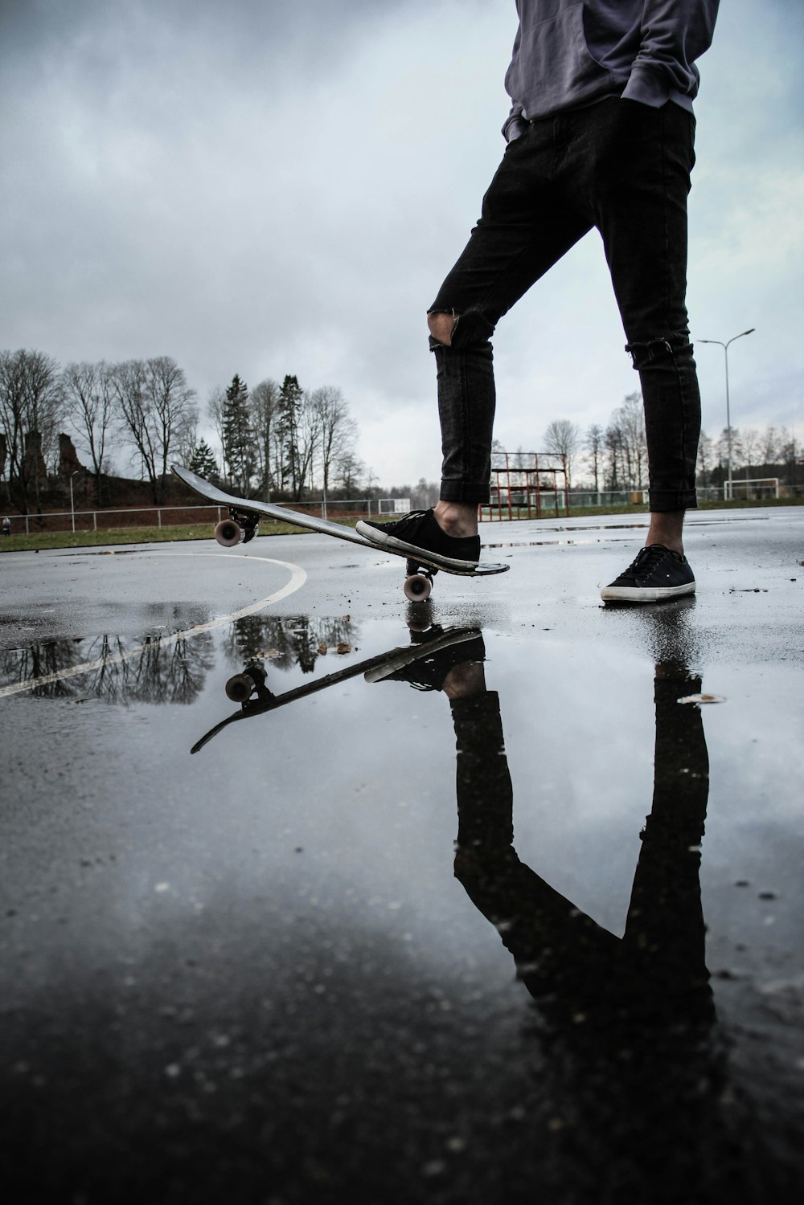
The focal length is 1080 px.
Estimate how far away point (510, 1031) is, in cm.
83.8
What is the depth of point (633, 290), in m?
2.100
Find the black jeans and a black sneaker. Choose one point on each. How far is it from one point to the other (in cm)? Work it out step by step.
Black jeans: at (641, 259), depth ≈ 206.8 cm
Black sneaker: at (423, 540), depth ≈ 226.7 cm
Gap in the image plane ≈ 66.9 cm
Depth gap = 226.7 - 206.8 = 19.9 cm
Straight-line distance = √(gap in the image plane² + depth gap²) = √(66.9² + 19.9²) = 69.8 cm
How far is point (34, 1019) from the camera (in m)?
0.854
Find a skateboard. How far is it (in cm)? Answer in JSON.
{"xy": [325, 527], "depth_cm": 243.6}
